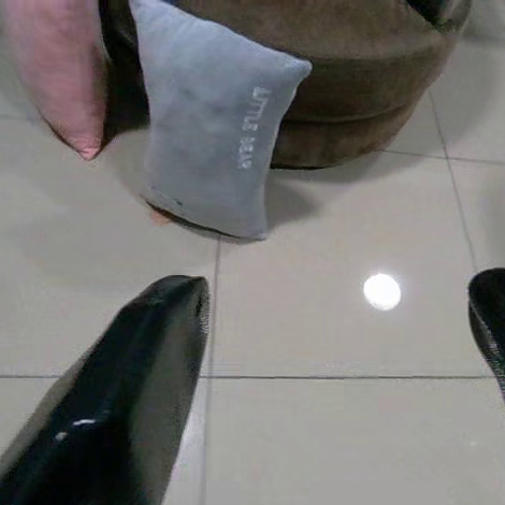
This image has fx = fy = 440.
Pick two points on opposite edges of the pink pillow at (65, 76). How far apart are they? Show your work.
Actual size ≈ 16.5 cm
Edges: (23, 82), (105, 72)
Size in pixels = √((105 − 23)² + (82 − 72)²) = 83 px
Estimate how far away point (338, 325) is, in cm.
84.6
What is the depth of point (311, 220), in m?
0.956
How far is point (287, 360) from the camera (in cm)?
79.6
